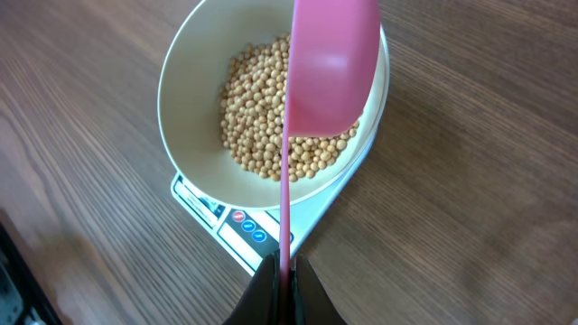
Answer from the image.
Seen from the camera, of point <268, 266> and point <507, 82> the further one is point <507, 82>.
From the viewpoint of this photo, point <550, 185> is 21.5 cm away.
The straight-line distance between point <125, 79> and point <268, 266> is 39.4 cm.
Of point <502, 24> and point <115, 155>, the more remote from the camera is point <115, 155>.
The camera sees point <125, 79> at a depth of 38.6 cm.
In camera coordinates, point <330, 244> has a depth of 26.7 cm.
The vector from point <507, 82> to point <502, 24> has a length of 4.9 cm.
